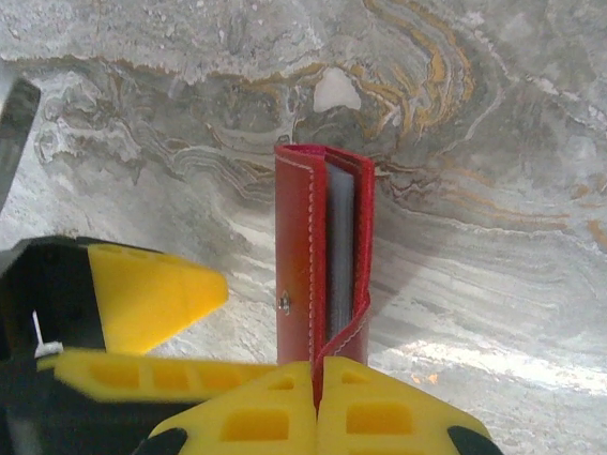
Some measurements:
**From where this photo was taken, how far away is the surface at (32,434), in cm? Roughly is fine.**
7 centimetres

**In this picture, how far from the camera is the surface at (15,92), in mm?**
110 millimetres

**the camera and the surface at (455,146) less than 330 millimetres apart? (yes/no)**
Yes

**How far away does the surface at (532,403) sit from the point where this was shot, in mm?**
159 millimetres

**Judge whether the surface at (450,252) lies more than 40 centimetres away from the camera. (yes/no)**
No

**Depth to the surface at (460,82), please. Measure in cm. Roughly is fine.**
15 centimetres

